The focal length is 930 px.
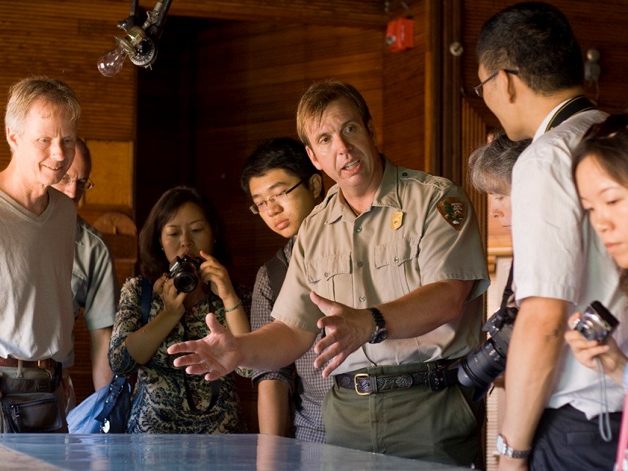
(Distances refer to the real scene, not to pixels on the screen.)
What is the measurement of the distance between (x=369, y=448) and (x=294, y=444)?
0.35m

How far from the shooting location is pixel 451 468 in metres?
1.76

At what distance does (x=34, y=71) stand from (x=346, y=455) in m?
3.20

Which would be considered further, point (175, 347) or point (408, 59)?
point (408, 59)

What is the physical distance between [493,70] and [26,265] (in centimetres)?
152

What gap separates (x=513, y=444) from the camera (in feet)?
6.15

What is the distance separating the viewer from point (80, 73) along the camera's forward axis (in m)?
4.62

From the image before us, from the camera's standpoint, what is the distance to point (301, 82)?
5453 millimetres

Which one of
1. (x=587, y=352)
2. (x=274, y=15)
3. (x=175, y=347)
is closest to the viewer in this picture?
(x=587, y=352)

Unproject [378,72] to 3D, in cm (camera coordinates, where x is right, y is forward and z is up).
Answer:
(35, 504, 89)

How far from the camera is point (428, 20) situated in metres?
4.55

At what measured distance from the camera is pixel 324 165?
107 inches

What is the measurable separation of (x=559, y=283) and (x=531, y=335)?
12 cm

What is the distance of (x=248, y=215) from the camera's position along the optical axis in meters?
5.56

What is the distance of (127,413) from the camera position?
3.25 metres

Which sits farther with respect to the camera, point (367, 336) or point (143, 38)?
point (143, 38)

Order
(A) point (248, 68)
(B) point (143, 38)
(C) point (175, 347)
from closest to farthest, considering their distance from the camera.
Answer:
(C) point (175, 347) < (B) point (143, 38) < (A) point (248, 68)

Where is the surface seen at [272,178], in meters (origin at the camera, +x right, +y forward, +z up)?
(-0.15, 3.28, 0.20)

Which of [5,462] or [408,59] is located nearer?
[5,462]

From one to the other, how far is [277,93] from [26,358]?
3.13 m

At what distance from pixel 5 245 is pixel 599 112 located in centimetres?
174

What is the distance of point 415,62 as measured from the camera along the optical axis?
466cm

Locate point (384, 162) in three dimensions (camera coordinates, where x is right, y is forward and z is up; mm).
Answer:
(210, 2757, 218)
